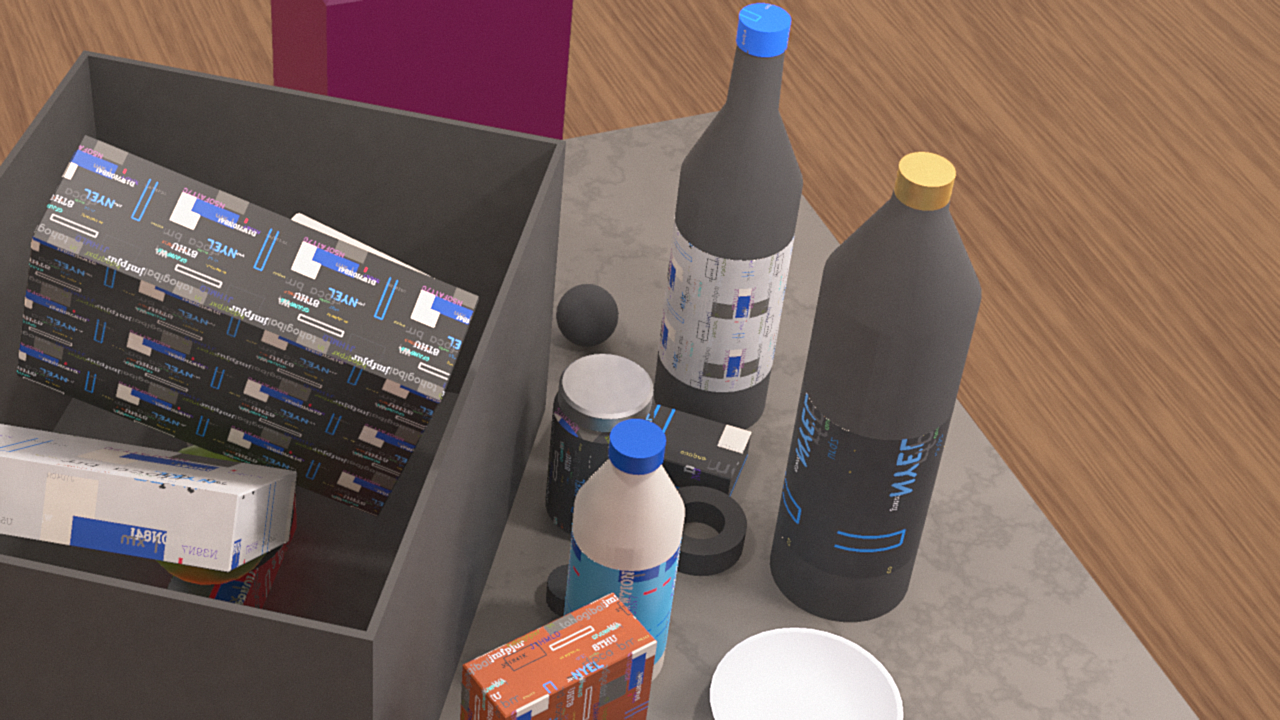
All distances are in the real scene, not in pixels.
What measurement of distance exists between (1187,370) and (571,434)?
1.738 metres

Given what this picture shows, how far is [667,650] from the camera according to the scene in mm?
1269

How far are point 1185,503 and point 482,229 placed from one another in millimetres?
1555

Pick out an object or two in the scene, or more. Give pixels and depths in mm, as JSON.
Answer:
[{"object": "bottle", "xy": [732, 240], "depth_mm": 1299}]

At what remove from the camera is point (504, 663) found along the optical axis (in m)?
1.035

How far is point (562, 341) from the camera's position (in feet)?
4.810

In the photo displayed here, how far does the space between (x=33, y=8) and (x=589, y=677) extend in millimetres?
2461

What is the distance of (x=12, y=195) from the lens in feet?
3.997

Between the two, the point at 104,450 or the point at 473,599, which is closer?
the point at 104,450

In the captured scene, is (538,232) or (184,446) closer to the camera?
(538,232)

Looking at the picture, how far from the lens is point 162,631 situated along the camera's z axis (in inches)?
39.26

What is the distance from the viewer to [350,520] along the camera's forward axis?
1321 mm

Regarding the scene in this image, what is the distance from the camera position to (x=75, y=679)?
3.395 ft

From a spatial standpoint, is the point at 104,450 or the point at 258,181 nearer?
the point at 104,450

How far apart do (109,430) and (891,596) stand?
0.505 metres

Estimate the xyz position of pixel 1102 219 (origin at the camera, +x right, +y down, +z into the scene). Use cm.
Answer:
(66.3, -20.1, 306.2)

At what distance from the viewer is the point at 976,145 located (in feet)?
10.405

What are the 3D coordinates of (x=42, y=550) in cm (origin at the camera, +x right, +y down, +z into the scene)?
(-35.8, 11.4, 128.1)
